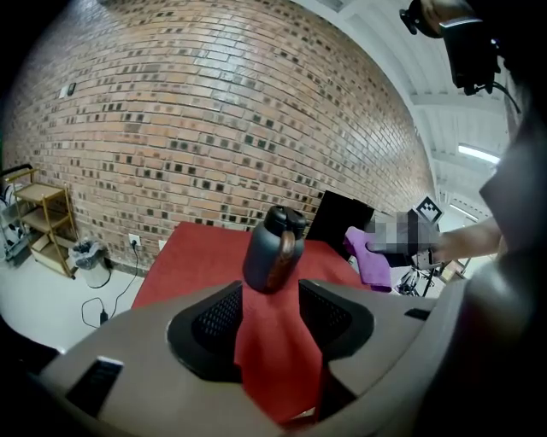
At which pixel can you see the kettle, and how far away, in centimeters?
(272, 250), 24.7 centimeters

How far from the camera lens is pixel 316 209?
0.970 m

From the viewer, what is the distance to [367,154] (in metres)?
0.903

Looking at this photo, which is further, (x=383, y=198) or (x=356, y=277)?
(x=383, y=198)

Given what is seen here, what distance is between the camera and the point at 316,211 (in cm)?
97.7

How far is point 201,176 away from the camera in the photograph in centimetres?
65.0

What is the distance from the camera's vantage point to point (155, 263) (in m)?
0.264

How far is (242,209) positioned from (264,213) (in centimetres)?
15.2

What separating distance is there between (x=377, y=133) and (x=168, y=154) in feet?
5.280

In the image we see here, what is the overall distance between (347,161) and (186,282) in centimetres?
117.5

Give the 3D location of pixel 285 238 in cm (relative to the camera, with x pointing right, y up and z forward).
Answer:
(2.7, -4.2, 21.3)

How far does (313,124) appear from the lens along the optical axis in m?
0.696

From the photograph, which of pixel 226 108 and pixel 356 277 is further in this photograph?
pixel 226 108

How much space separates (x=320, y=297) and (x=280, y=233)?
18.8 centimetres

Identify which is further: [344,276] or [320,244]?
[320,244]

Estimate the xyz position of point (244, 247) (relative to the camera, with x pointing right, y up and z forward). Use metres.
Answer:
(-0.093, -0.129, 0.477)

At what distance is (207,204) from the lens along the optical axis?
723mm

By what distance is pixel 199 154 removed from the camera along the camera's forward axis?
0.602 meters
